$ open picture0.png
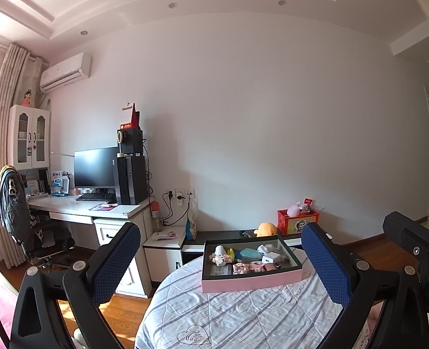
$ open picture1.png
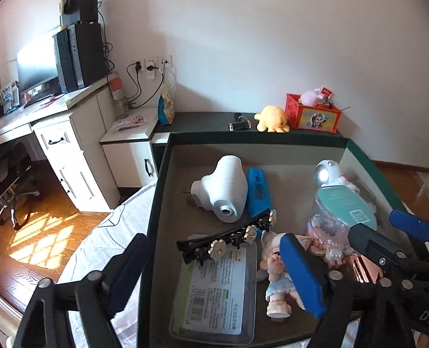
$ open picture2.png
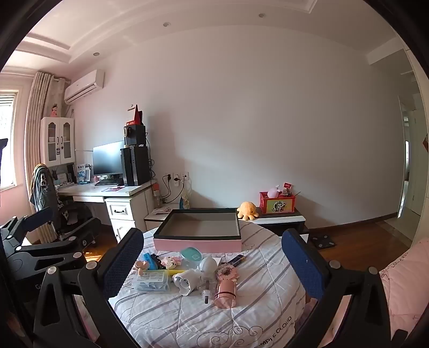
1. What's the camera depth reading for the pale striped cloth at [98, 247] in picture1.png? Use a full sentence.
Measured from the camera, the pale striped cloth at [98, 247] in picture1.png is 0.6 feet away.
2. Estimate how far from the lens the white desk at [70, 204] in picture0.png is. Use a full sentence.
The estimated depth of the white desk at [70, 204] in picture0.png from the camera is 4.3 feet.
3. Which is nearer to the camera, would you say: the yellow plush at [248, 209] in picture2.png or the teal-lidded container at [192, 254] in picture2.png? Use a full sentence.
Looking at the yellow plush at [248, 209] in picture2.png and the teal-lidded container at [192, 254] in picture2.png, what sits nearer the lens is the teal-lidded container.
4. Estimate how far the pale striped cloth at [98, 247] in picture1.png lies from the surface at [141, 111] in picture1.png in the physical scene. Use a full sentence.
The actual distance between the surface at [141, 111] in picture1.png and the pale striped cloth at [98, 247] in picture1.png is close to 3.5 feet.
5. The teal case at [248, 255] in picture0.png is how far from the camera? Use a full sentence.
From the lens, the teal case at [248, 255] in picture0.png is about 1.9 feet away.
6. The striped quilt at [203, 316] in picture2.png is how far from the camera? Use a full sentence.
The z-distance from the camera to the striped quilt at [203, 316] in picture2.png is 0.8 feet.
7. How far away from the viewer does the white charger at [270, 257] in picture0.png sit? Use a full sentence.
The depth of the white charger at [270, 257] in picture0.png is 1.7 feet.
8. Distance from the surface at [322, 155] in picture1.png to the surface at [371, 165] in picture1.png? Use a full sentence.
distance from the surface at [371, 165] in picture1.png to the surface at [322, 155] in picture1.png is roughly 0.3 feet
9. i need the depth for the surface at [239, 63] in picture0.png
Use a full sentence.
The surface at [239, 63] in picture0.png lies at roughly 5.1 feet from the camera.
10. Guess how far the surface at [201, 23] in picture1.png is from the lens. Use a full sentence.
The surface at [201, 23] in picture1.png is at a depth of 2.8 feet.
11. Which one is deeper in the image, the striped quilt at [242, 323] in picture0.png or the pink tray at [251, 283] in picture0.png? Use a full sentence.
Ranking the pink tray at [251, 283] in picture0.png and the striped quilt at [242, 323] in picture0.png by depth, the farther comes out as the pink tray.
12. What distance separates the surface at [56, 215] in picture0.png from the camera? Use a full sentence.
The surface at [56, 215] in picture0.png is at a depth of 3.8 feet.
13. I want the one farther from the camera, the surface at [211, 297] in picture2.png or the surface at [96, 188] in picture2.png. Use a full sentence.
Of the two, the surface at [211, 297] in picture2.png and the surface at [96, 188] in picture2.png, the farther is the surface at [96, 188] in picture2.png.
